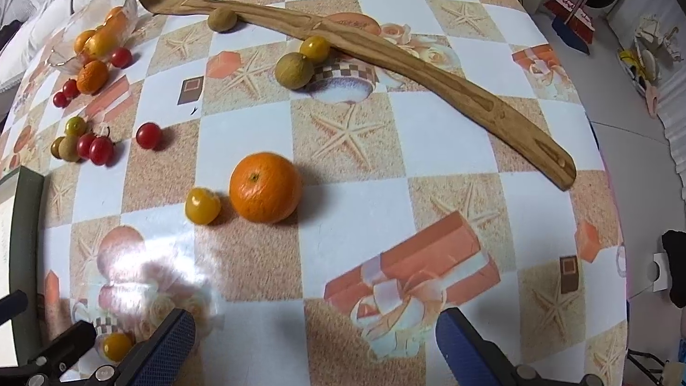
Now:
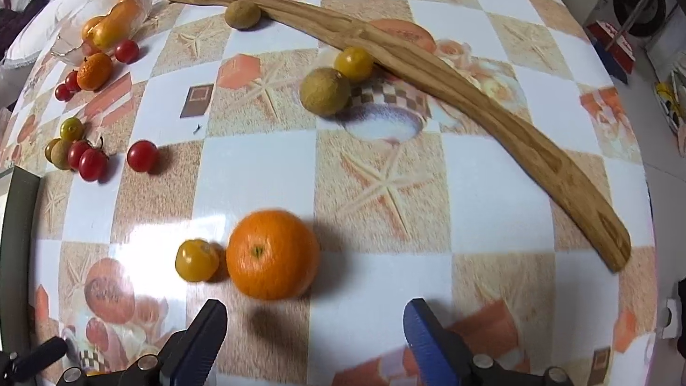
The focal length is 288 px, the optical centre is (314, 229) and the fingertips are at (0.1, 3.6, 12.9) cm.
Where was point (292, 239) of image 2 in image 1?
[280, 167]
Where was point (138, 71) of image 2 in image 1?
[133, 73]
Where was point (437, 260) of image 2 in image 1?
[395, 184]
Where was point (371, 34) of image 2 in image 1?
[327, 25]
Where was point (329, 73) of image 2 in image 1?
[296, 55]
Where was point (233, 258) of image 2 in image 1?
[235, 187]
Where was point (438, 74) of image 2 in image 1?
[382, 49]
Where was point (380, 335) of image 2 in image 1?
[359, 246]
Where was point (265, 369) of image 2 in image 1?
[266, 290]
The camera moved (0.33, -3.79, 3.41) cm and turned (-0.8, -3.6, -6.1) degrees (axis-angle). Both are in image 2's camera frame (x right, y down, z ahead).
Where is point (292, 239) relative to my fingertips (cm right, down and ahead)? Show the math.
Same point in image 1: (280, 167)
Lens distortion: small
Corrected for the turn = (280, 167) rotated by (0.8, 3.6, 6.1) degrees = (305, 161)
Parallax in y = 161 − 239 = -78 px
Pixels from centre = 161 − 229 = -68 px
Depth = (focal length × move down − pixels from centre × move ahead) / parallax = (288 × (-3.79) − (-68) × 3.41) / (-78) = (-1091.52 − (-231.88)) / (-78) = -859.64 / (-78) = 11.0 cm
Right of the camera = (x − centre x) × depth / focal length = (292 − 314) × 11.0 / 288 = -0.8 cm
Down from the camera = (y − centre y) × depth / focal length = (239 − 229) × 11.0 / 288 = 0.4 cm
Offset = (right, down, depth) − fingertips = (-0.8, 0.4, 11.0) − (0.1, 3.6, 12.9) = (-0.9, -3.2, -1.9) cm
Would closing now pinch that exact spot? no
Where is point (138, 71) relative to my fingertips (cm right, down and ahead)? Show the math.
Same point in image 1: (133, 73)
Lens distortion: too large to triangulate
Depth by eye ≈ 17.9 cm
Right of the camera ≈ -14.5 cm
Down from the camera ≈ -13.1 cm
Offset = (right, down, depth) − fingertips = (-14.5, -13.1, 17.9) − (0.1, 3.6, 12.9) = (-14.6, -16.7, 5.0) cm
Would closing now pinch that exact spot? no
